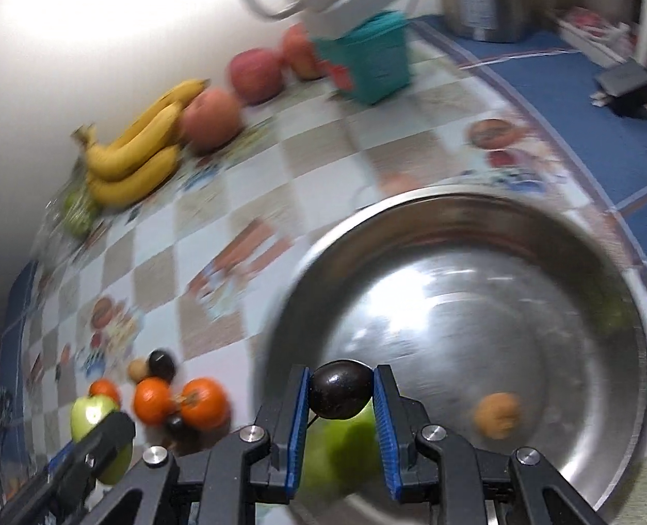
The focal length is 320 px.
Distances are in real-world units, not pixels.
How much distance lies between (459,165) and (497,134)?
0.055 metres

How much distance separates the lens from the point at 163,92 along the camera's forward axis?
0.381m

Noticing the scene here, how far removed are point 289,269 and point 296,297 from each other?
0.048 metres

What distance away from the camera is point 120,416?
124 millimetres

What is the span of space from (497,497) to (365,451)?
0.388 feet

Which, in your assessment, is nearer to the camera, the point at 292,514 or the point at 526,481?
the point at 526,481

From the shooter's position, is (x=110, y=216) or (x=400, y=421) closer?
(x=400, y=421)

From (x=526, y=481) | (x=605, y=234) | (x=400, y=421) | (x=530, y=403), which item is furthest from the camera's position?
(x=605, y=234)

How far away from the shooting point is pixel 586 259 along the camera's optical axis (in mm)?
141

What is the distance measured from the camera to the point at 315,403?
11.4cm

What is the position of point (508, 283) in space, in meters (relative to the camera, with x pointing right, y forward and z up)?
(0.118, 0.177, -0.011)

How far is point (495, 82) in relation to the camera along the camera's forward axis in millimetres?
259

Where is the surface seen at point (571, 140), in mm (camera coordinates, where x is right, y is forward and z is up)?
(217, 203, 116)

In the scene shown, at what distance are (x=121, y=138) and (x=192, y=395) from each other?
0.363 m

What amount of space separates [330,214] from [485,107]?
184mm

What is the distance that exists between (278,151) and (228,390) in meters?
0.224

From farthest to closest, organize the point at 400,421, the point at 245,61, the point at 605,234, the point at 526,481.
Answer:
1. the point at 245,61
2. the point at 605,234
3. the point at 400,421
4. the point at 526,481

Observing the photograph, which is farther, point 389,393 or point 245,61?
point 245,61

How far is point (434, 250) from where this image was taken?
0.657 ft

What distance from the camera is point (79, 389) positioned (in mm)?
272

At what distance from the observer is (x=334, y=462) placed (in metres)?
0.161

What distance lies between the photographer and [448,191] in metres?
0.183

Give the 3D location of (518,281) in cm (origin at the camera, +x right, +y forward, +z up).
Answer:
(12.4, 17.5, -0.9)
